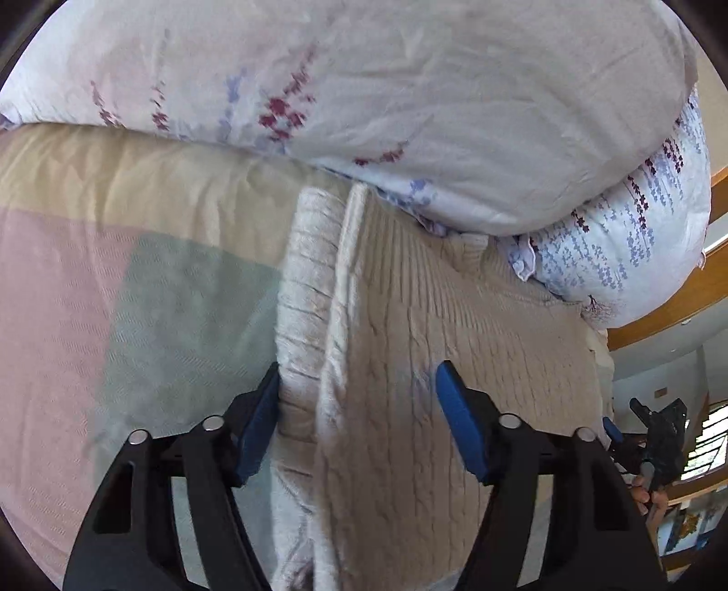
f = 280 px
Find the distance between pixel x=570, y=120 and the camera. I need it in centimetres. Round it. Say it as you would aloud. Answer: nine centimetres
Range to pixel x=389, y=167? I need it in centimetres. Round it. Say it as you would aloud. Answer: fourteen centimetres
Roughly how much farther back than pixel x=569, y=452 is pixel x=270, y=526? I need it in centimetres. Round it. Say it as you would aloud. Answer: three centimetres
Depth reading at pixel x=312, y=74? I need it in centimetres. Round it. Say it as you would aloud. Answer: eight centimetres
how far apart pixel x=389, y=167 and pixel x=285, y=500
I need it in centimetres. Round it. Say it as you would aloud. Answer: sixteen centimetres
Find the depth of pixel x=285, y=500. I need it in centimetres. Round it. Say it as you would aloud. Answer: eight centimetres
